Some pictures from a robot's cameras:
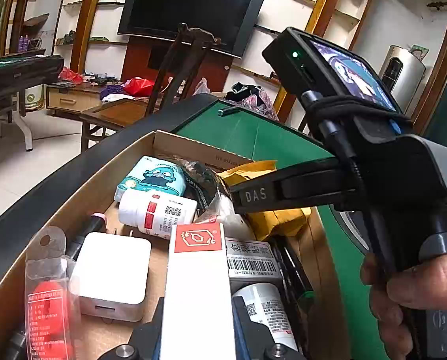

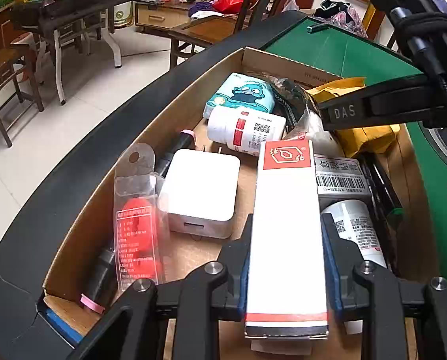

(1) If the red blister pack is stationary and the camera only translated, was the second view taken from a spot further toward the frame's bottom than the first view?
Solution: yes
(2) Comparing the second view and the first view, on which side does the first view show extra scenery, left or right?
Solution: right
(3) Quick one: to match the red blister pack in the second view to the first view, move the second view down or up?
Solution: down
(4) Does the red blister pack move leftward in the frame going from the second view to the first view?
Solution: yes
